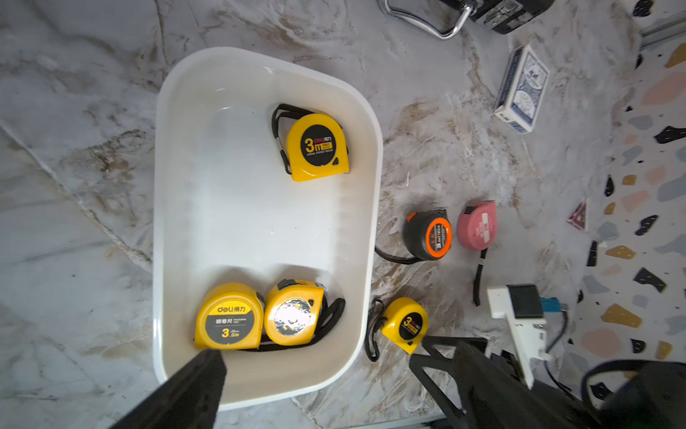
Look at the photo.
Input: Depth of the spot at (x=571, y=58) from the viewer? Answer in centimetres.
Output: 39.9 centimetres
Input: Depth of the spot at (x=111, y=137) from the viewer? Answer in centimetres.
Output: 18.8 centimetres
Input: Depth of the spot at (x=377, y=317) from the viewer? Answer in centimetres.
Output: 30.1 centimetres
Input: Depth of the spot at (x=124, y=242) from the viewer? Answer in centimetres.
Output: 19.9 centimetres
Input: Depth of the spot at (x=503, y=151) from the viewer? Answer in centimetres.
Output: 36.1 centimetres
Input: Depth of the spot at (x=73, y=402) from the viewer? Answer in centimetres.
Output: 19.8 centimetres
